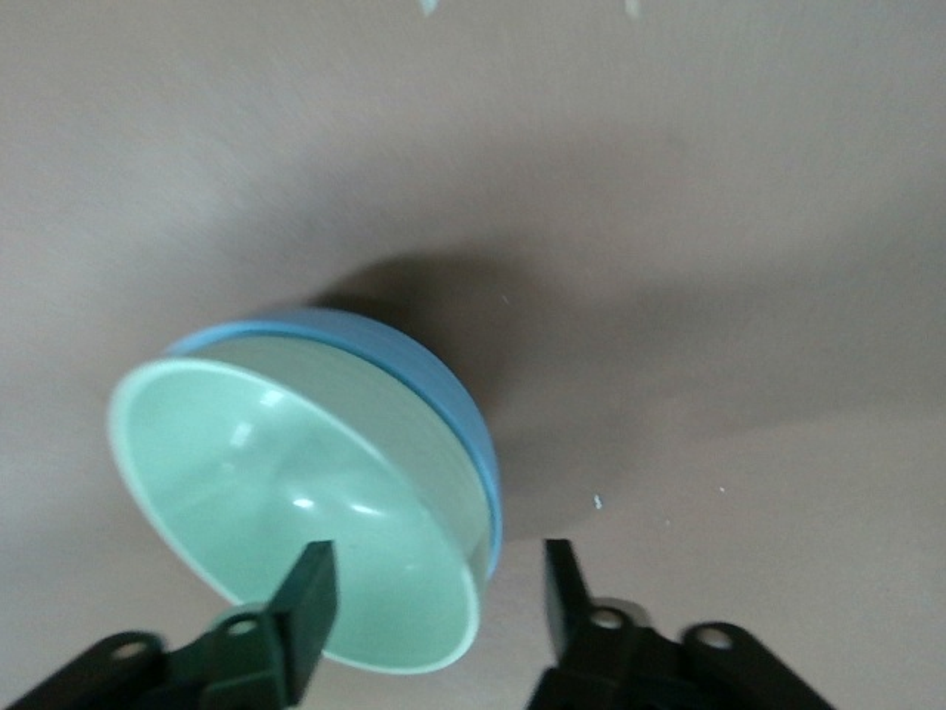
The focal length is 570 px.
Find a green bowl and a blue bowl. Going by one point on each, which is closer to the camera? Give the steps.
Green bowl: pixel (257, 447), depth ~ 22.5 cm
Blue bowl: pixel (346, 332), depth ~ 17.5 cm
Depths: 17.5 < 22.5
Closer: blue bowl
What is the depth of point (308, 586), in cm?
13.2
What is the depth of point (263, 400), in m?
0.220
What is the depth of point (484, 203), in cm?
19.4
